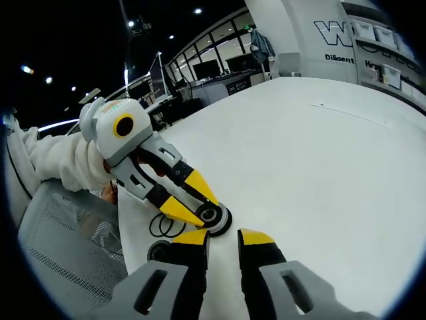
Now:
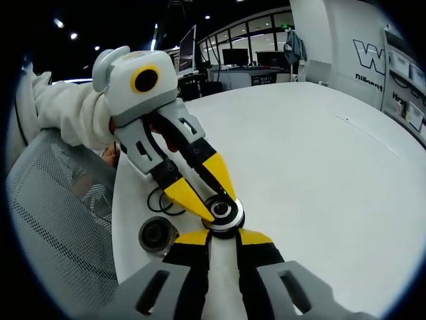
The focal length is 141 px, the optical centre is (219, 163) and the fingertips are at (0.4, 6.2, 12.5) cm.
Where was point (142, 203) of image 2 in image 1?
[146, 231]
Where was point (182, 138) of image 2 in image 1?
[164, 164]
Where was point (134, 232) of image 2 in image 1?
[143, 257]
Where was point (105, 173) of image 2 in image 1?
[107, 210]
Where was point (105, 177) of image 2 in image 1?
[108, 214]
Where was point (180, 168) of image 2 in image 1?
[168, 189]
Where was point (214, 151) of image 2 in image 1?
[192, 169]
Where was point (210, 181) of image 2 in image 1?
[195, 194]
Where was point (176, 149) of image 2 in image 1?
[163, 174]
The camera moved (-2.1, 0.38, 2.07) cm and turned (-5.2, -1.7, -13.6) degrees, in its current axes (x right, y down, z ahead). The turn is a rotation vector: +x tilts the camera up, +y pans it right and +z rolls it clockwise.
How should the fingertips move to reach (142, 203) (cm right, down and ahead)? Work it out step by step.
Match in image 1: (146, 231)
Lens distortion: too large to triangulate
Depth ≈ 16.8 cm
Right of the camera ≈ -10.5 cm
Down from the camera ≈ 5.5 cm
From the fingertips = (right, down, depth) - fingertips = (-10.5, 5.5, 16.8) - (0.4, 6.2, 12.5) = (-10.9, -0.7, 4.3) cm
Between the fingers? no
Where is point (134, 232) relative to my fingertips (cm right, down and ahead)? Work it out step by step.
Match in image 1: (143, 257)
Lens distortion: too large to triangulate
Depth ≈ 13.5 cm
Right of the camera ≈ -10.4 cm
Down from the camera ≈ 8.4 cm
From the fingertips = (right, down, depth) - fingertips = (-10.4, 8.4, 13.5) - (0.4, 6.2, 12.5) = (-10.8, 2.2, 1.0) cm
Between the fingers? no
